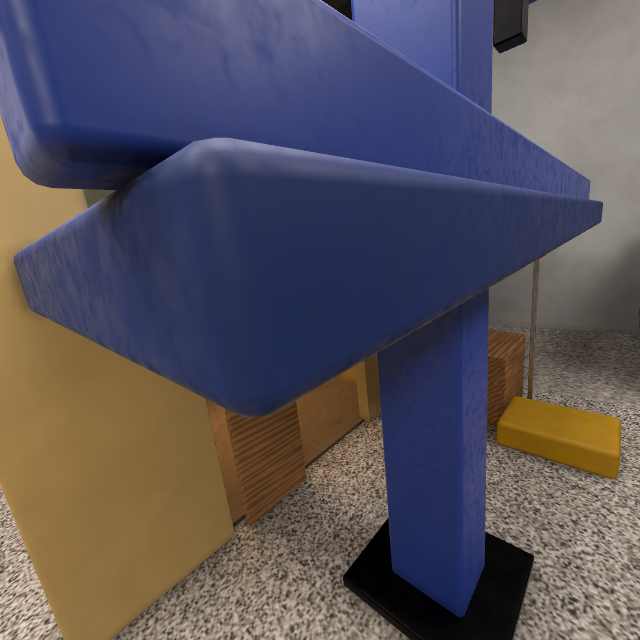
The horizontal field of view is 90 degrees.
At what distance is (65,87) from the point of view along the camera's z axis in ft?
0.675

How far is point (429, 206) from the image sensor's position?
376mm

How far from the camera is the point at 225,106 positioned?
0.286 metres

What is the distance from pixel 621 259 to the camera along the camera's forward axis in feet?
11.913

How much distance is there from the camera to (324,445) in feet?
7.544

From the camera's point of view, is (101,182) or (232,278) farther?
(101,182)

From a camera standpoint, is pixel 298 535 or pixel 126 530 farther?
pixel 298 535

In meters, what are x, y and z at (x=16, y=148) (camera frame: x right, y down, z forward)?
(-0.238, -0.135, 0.251)

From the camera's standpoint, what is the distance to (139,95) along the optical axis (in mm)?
236

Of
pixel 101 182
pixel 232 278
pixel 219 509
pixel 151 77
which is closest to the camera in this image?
pixel 232 278

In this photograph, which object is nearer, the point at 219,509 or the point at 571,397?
the point at 219,509

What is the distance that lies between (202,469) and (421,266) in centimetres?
153.1

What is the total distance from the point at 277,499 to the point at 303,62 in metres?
2.020

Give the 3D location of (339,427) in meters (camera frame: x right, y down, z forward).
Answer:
(0.152, 0.838, 2.498)

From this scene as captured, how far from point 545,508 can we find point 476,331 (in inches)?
51.08

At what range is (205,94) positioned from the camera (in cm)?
27.2

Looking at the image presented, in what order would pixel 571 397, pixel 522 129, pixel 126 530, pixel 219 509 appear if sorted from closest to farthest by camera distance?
pixel 126 530 < pixel 219 509 < pixel 571 397 < pixel 522 129

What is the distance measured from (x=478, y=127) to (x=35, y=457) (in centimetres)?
162.4

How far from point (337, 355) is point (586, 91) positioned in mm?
4999

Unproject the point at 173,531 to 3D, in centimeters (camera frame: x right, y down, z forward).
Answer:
(-65.5, 94.6, 143.4)

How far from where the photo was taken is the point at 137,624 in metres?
1.326

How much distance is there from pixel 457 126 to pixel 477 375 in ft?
2.456

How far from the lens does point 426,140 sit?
1.857 ft
